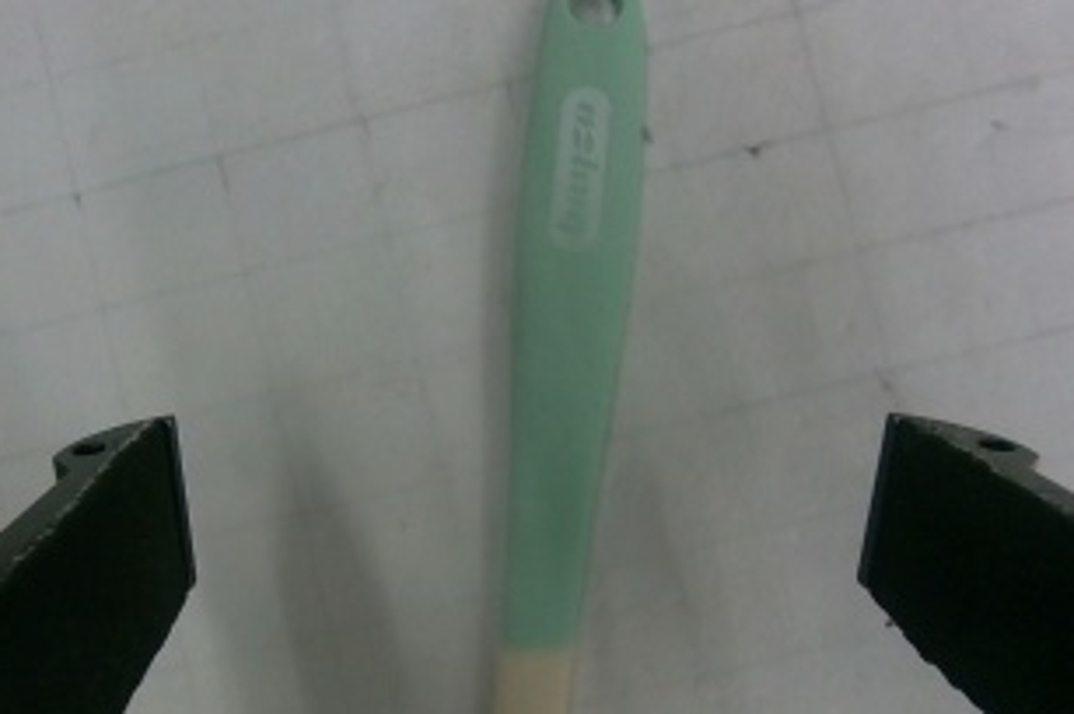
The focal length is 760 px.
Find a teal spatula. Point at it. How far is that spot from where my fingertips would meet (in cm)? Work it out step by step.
Where the fingertips would meet: at (505, 462), depth: about 11.2 cm
Teal spatula: at (582, 180), depth: about 11.9 cm
Ahead = object depth - fingertip depth = 11.9 - 11.2 = 0.7 cm
Right of the fingertips: about 1.3 cm
Down from the fingertips: about -4.4 cm
Straight-line distance = sqrt(ahead^2 + right^2 + down^2) = sqrt(0.7^2 + 1.3^2 + (-4.4)^2) = 4.6 cm
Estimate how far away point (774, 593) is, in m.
0.118
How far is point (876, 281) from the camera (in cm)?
11.8
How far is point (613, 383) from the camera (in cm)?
11.9
